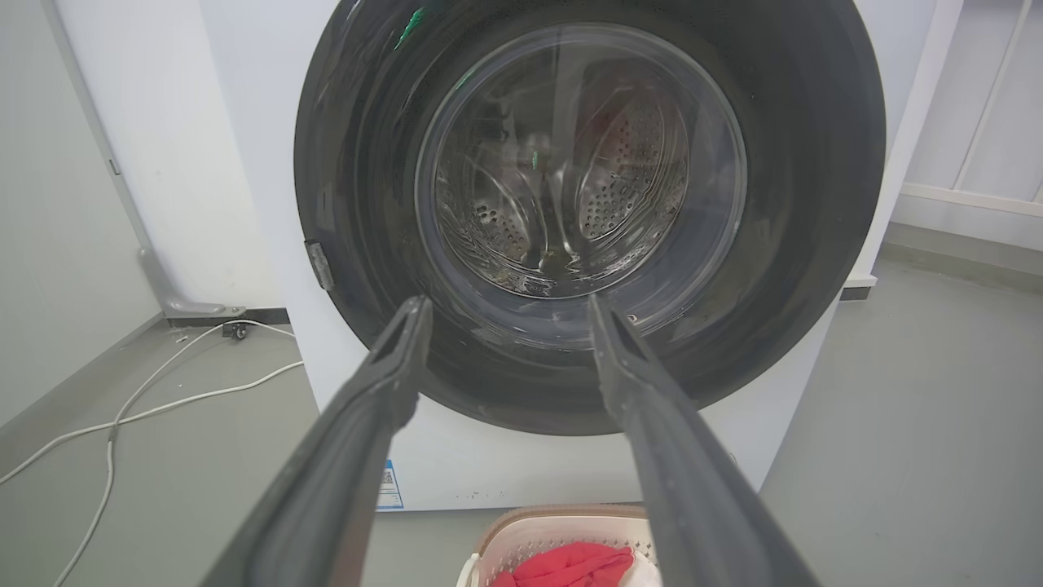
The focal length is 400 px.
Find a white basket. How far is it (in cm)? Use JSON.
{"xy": [530, 531], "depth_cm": 46.0}
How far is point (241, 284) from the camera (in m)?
1.068
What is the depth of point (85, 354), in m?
0.843
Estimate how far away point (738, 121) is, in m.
0.325
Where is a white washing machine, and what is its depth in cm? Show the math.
Pixel: (519, 156)
Edges: (271, 255), (857, 255)
Apparent size = 857 - 271 = 586 px
True size ≈ 54.6 cm
Distance from the camera = focal length × true size / apparent size = 400 × 54.6 / 586 = 37.3 cm
